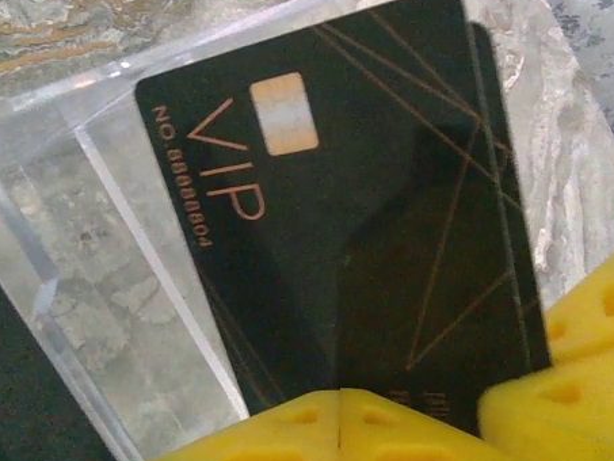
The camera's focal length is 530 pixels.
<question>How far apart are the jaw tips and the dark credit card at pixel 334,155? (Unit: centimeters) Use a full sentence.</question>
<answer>The distance separating the dark credit card at pixel 334,155 from the fingertips is 4.8 centimeters.</answer>
